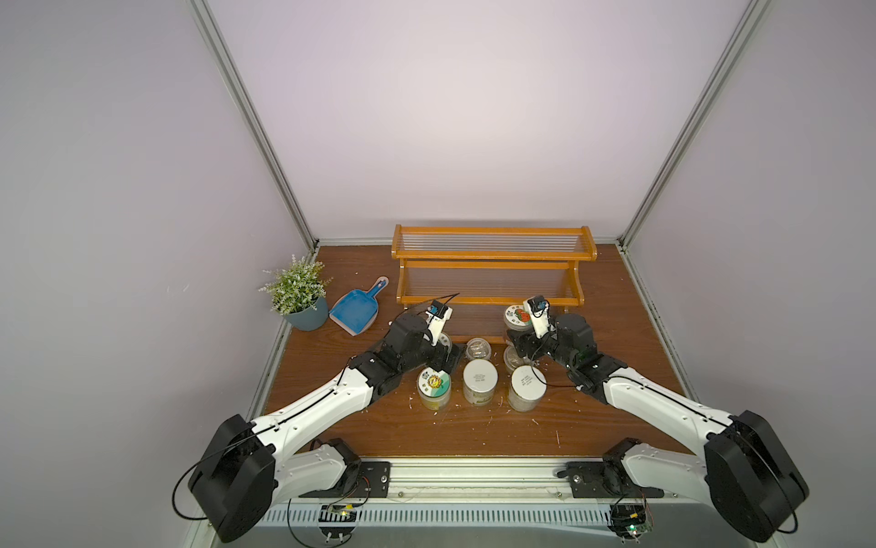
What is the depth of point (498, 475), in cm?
76.3
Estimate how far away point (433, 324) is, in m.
0.721
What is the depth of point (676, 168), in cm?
99.4
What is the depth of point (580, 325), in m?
0.647
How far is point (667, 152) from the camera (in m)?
0.995
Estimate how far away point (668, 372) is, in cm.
92.4
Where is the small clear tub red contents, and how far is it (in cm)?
(477, 348), 89.4 cm
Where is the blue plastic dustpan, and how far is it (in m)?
(355, 310), 1.048 m
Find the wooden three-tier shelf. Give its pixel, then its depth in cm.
(471, 268), 97.4 cm
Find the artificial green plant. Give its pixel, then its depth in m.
(296, 287), 0.890 m
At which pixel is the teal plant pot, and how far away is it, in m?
(312, 318), 0.915 m
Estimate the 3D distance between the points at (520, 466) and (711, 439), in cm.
45.3
